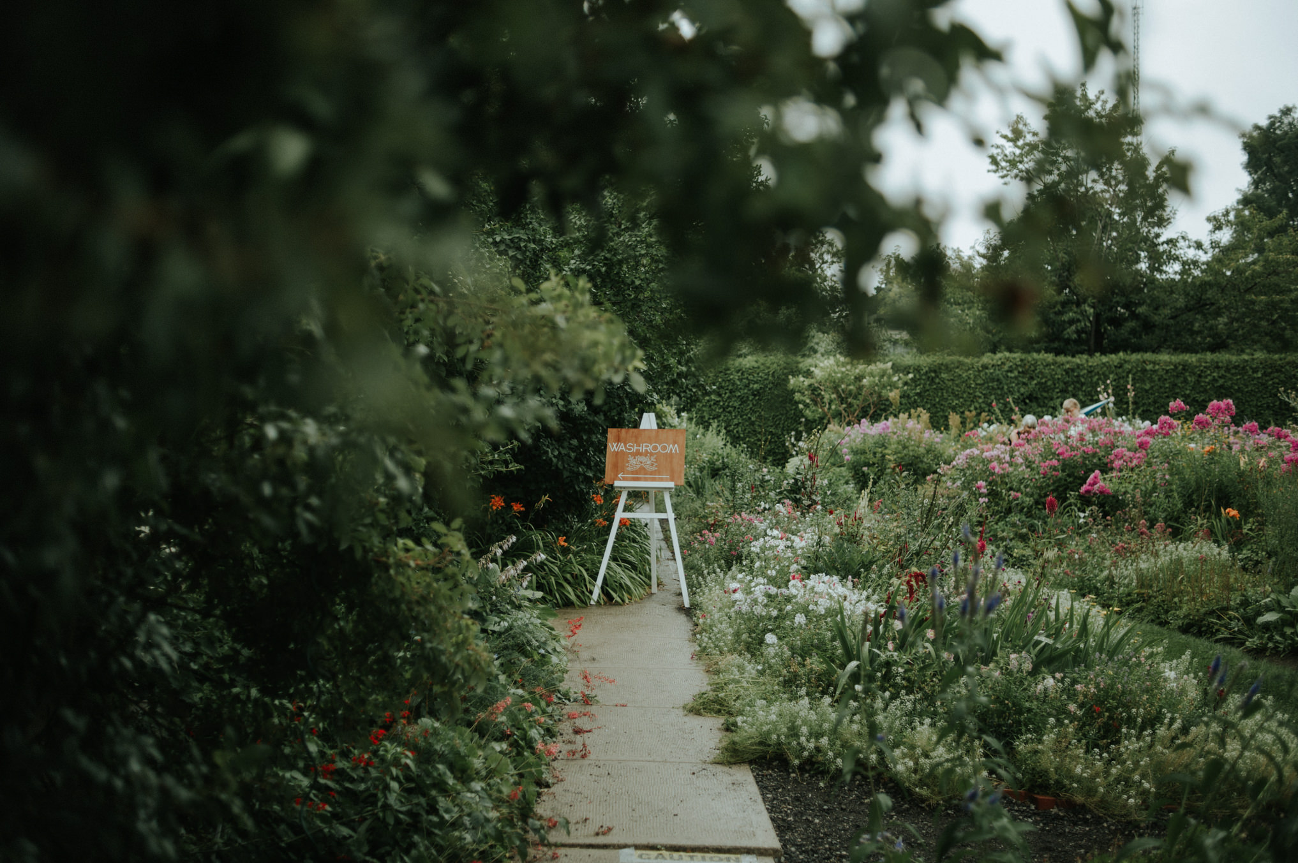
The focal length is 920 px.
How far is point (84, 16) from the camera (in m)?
1.426
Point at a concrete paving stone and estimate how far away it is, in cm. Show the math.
Pixel: (662, 806)
Edge pixels: (540, 798), (769, 819)
Span in the image = √((769 - 540)² + (819 - 798)²) = 230 px
Actual span ≈ 94.1 cm
Depth = focal length × actual span / span in the image = 920 × 94.1 / 230 = 376.4 cm
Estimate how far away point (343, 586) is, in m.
2.617
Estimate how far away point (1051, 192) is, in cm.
183.3
